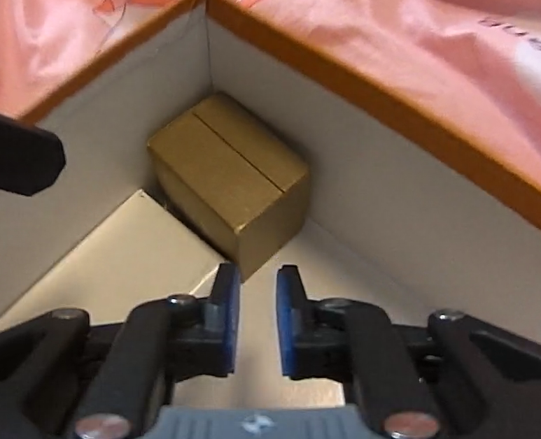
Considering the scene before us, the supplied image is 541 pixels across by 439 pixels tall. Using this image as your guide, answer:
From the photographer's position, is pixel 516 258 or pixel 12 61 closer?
pixel 516 258

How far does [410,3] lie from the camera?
0.30 meters

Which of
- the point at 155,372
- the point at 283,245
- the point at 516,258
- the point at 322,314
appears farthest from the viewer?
the point at 283,245

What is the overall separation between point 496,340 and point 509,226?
92 millimetres

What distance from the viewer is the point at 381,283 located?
0.24 m

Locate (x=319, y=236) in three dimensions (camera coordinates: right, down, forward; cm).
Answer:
(2.3, 0.8, 25.2)

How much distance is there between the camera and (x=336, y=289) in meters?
0.24

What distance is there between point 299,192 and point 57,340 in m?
0.15

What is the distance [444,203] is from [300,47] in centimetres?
7.4

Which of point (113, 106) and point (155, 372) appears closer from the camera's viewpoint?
point (155, 372)

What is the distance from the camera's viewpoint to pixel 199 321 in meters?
0.10

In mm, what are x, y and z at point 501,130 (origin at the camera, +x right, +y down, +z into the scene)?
(129, -47, 269)

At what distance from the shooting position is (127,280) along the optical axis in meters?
0.22

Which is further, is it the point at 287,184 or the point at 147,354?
the point at 287,184

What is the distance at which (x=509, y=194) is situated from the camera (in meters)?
0.15

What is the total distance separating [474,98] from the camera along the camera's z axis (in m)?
0.28

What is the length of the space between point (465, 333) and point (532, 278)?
10.7cm

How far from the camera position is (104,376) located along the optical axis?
0.07 metres

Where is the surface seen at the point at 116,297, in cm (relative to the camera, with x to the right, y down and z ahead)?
(-6.6, 3.5, 22.1)

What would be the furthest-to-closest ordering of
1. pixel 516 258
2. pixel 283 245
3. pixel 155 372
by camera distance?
pixel 283 245 > pixel 516 258 > pixel 155 372

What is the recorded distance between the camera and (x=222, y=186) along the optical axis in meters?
0.21

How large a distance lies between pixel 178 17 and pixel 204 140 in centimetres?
5.5

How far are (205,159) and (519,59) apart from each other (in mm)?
189
